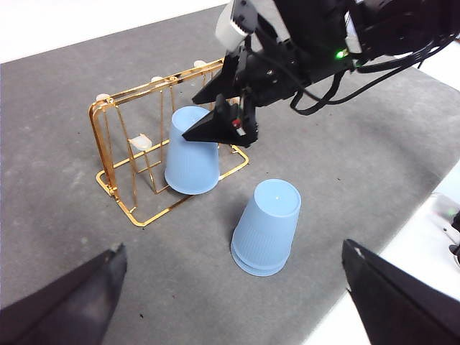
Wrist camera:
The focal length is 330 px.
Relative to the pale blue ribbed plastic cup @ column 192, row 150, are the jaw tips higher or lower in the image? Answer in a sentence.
In the image, the jaw tips appear lower than the pale blue ribbed plastic cup @ column 192, row 150.
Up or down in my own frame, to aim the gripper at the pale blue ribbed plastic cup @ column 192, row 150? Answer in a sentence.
It's down in the gripper's frame.
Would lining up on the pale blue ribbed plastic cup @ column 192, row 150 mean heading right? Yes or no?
no
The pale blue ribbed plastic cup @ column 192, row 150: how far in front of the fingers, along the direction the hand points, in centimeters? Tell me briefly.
Around 30.4 centimetres forward.
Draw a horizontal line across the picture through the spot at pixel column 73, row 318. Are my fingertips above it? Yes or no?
Yes.
